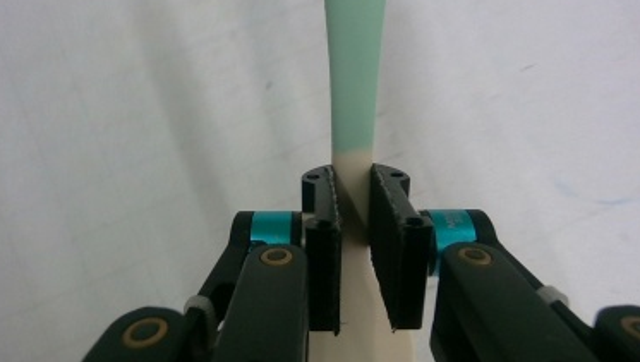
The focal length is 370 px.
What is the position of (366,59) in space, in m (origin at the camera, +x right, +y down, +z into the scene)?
(0.011, -0.029, 0.089)

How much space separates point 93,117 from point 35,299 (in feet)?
0.262

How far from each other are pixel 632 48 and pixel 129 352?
0.228 meters

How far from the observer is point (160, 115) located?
0.158 meters

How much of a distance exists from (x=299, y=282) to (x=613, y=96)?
0.187 metres

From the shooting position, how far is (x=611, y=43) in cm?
17.5

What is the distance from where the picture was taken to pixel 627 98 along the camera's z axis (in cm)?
17.4

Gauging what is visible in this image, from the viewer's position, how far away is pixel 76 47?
15.7 centimetres

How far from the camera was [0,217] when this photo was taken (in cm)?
15.2

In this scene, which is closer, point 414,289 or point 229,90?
point 414,289

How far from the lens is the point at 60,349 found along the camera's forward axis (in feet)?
0.494

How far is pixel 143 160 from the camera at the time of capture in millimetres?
157

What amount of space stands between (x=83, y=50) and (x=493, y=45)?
0.181 m

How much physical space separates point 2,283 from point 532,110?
9.48 inches

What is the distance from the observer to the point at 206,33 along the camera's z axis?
0.161 metres

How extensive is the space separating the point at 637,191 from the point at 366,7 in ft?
0.546

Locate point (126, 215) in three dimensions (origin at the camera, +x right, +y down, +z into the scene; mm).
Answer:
(-82, 15, 155)

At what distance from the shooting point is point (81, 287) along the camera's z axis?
15.2 centimetres

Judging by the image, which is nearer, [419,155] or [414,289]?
[414,289]

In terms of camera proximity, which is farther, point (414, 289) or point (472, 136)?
point (472, 136)

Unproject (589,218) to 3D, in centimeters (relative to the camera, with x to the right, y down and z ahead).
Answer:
(12.1, 1.7, 16.9)
